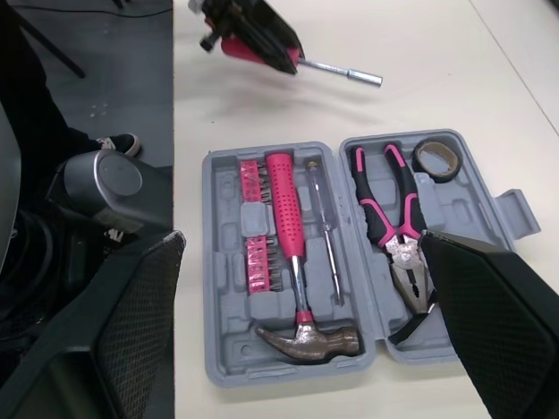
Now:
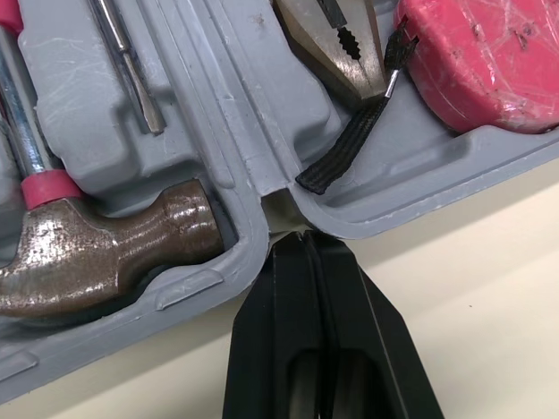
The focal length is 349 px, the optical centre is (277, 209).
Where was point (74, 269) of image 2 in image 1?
[312, 346]
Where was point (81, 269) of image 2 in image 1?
[314, 346]
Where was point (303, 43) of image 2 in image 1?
[399, 286]
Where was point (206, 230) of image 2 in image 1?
[355, 345]
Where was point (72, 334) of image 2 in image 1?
[308, 367]
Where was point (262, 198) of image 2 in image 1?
[375, 340]
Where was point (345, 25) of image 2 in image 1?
[415, 283]
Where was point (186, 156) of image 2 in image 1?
[349, 316]
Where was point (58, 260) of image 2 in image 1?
[308, 341]
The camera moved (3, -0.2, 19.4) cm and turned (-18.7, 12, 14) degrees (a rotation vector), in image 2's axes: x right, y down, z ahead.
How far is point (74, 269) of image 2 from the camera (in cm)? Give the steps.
Same point in image 1: (312, 346)
Lens distortion: small
Without the rotation = (312, 346) rotated by (18.7, -12, -14) degrees = (255, 223)
Disparity in x = 255 - 74 = 181 px
Pixels from centre = 255 - 277 = -22 px
Depth = (focal length * move right - pixels from centre * move ahead) / disparity = (349 * 3 - (-22) * 19.4) / 181 = (1047 - (-426.8)) / 181 = 1473.8 / 181 = 8.1 cm
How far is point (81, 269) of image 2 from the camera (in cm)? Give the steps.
Same point in image 1: (314, 346)
Lens distortion: small
Without the rotation = (314, 346) rotated by (18.7, -12, -14) degrees = (257, 223)
Disparity in x = 257 - 81 = 176 px
Pixels from centre = 257 - 277 = -20 px
Depth = (focal length * move right - pixels from centre * move ahead) / disparity = (349 * 3 - (-20) * 19.4) / 176 = (1047 - (-388)) / 176 = 1435 / 176 = 8.2 cm
